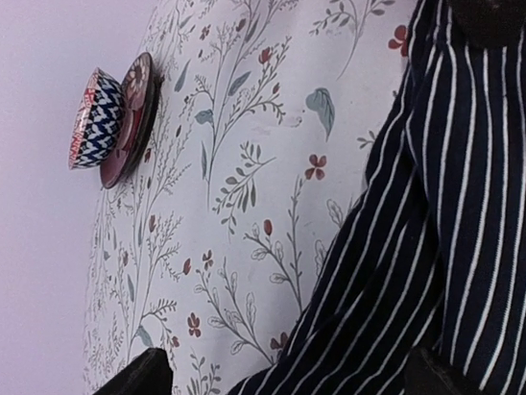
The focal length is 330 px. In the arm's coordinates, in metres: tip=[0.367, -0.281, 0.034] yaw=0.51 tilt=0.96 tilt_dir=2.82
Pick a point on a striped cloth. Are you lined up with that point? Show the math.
Striped cloth: pixel (465, 253)
Where the gripper would land, going straight down: (335, 353)
Gap right in the picture ≈ 0.048 m
Gap up in the picture ≈ 0.035 m
Picture right, in the arm's axes = (cos(yaw), sin(yaw)) = (cos(0.51), sin(0.51)) = (0.873, 0.488)
Picture up, in the arm's axes = (-sin(yaw), cos(yaw)) = (-0.488, 0.873)
Move = gap right × picture right + gap up × picture up = 0.048 × (0.873, 0.488) + 0.035 × (-0.488, 0.873) = (0.025, 0.054) m
New position = tip + move = (0.367, -0.281) + (0.025, 0.054) = (0.392, -0.227) m
Distance to move = √(0.025² + 0.054²) = 0.060 m
Lined up (within 0.02 m)? 0.060 ≥ 0.02, so no
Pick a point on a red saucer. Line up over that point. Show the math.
Red saucer: pixel (138, 107)
Where the gripper would land, going straight down: (335, 353)
Gap right in the picture ≈ -0.225 m
Gap up in the picture ≈ 0.186 m
Picture right, in the arm's axes = (cos(yaw), sin(yaw)) = (cos(0.51), sin(0.51)) = (0.873, 0.488)
Picture up, in the arm's axes = (-sin(yaw), cos(yaw)) = (-0.488, 0.873)
Move = gap right × picture right + gap up × picture up = -0.225 × (0.873, 0.488) + 0.186 × (-0.488, 0.873) = (-0.287, 0.053) m
New position = tip + move = (0.367, -0.281) + (-0.287, 0.053) = (0.080, -0.228) m
Distance to move = √((-0.287)² + 0.053²) = 0.292 m
Lined up to begin with (within 0.02 m)? 0.292 ≥ 0.02, so no
